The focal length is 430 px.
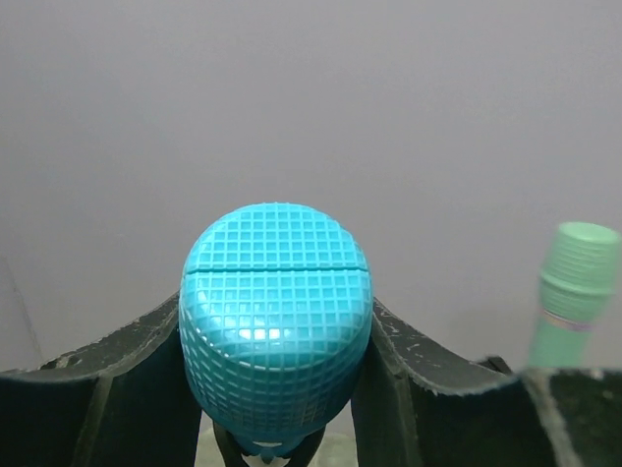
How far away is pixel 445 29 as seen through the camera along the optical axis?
1.234ft

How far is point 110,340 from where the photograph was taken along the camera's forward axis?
88mm

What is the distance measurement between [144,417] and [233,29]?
0.370 meters

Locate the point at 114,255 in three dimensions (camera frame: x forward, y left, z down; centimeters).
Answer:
(49.1, 23.1, 2.5)

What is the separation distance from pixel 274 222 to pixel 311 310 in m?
0.025

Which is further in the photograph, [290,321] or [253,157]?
[253,157]

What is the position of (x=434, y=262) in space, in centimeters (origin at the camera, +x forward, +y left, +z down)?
(50.8, -14.7, 3.4)

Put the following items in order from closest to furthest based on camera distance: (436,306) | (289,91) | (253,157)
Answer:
(289,91), (253,157), (436,306)

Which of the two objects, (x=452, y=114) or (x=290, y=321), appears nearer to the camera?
(x=290, y=321)

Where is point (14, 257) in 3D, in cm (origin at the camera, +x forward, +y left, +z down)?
(48.5, 34.9, 2.8)

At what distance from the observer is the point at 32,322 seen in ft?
1.765

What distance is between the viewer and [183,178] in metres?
0.446

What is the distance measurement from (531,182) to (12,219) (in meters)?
0.571

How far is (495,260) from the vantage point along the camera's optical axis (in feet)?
1.663

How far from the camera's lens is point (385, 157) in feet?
1.447

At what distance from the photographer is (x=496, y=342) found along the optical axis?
57.2 cm

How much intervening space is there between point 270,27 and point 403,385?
37.5cm

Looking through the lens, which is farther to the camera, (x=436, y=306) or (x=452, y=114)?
(x=436, y=306)

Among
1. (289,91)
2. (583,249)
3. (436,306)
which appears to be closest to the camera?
(583,249)

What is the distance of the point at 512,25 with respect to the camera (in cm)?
37.4

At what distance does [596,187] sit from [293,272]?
1.606 feet

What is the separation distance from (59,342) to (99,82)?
360 mm

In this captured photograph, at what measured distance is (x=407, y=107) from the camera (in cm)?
41.4
